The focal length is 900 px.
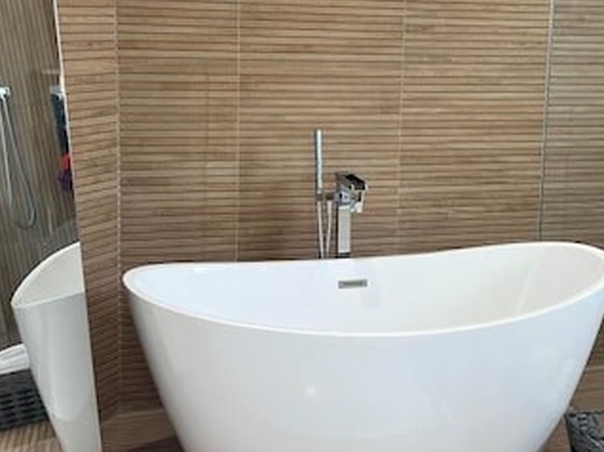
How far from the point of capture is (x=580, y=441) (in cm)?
307

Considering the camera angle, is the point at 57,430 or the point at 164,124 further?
the point at 164,124

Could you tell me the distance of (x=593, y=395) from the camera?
3539 millimetres

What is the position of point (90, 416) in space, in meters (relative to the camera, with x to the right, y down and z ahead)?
(-0.67, 0.60, 2.99)

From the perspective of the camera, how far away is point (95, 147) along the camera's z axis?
3333 millimetres

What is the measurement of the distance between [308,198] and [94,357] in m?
1.02

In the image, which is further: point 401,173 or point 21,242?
point 401,173

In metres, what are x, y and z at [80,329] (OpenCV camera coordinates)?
(-0.70, 0.32, 2.95)

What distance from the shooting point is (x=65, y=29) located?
3.11m

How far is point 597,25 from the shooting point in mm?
3482

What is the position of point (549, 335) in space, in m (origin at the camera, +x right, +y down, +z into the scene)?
(0.78, 0.34, 2.82)

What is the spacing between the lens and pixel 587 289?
9.59 ft

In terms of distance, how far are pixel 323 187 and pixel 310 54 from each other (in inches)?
21.1

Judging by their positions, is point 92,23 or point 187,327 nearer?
point 187,327

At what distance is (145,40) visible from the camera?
3.39 metres

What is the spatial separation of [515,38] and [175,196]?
1557 millimetres

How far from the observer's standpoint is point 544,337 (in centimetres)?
281

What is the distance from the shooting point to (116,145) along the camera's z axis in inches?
136

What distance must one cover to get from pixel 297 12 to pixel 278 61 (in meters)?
0.21

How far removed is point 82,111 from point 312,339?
1.26 meters

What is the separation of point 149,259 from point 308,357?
1.18m
